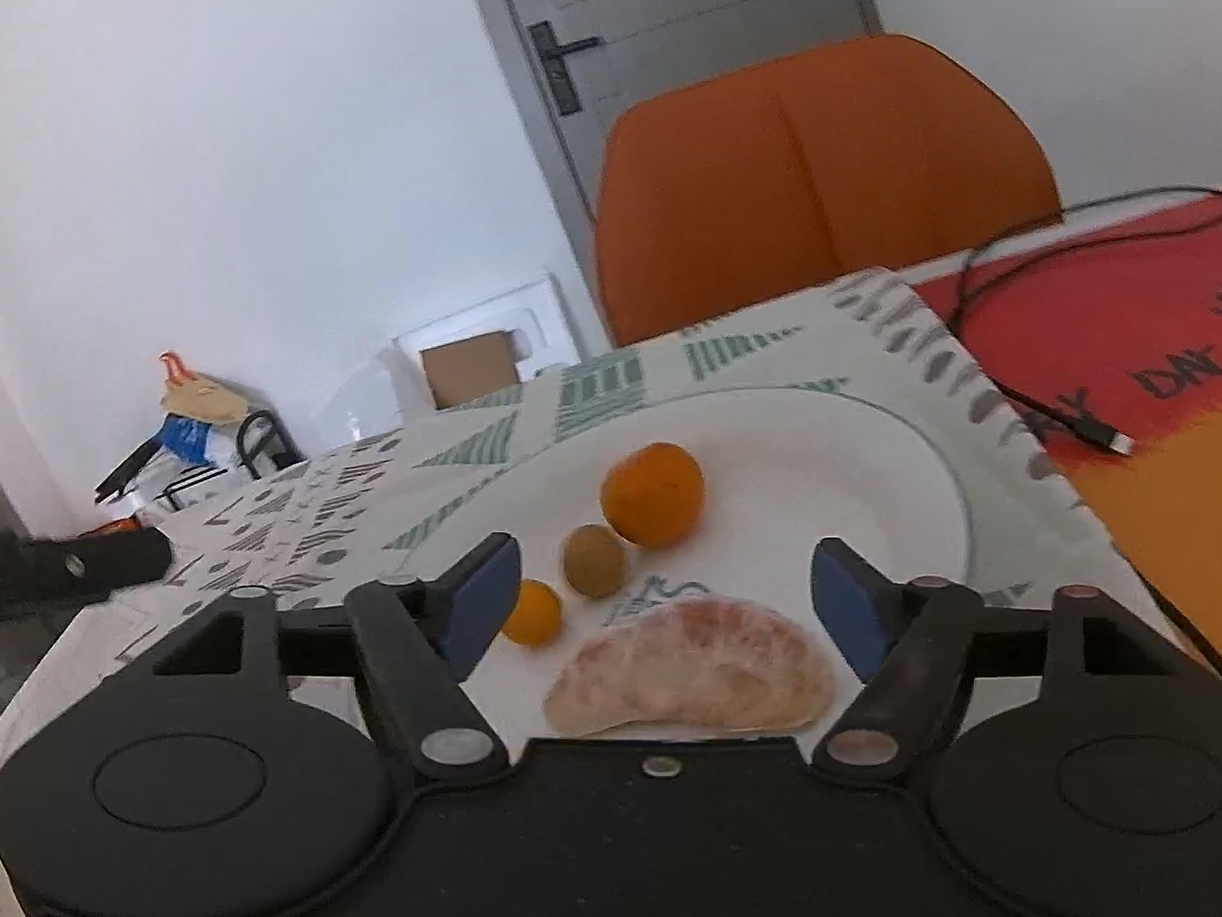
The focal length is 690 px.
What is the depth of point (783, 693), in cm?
17.2
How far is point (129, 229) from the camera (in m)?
1.537
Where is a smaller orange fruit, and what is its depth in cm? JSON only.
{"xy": [531, 625], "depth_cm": 22.3}
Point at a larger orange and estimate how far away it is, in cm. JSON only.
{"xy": [649, 491], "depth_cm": 25.0}
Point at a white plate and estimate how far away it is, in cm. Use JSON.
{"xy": [798, 466], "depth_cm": 25.2}
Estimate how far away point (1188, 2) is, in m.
0.501
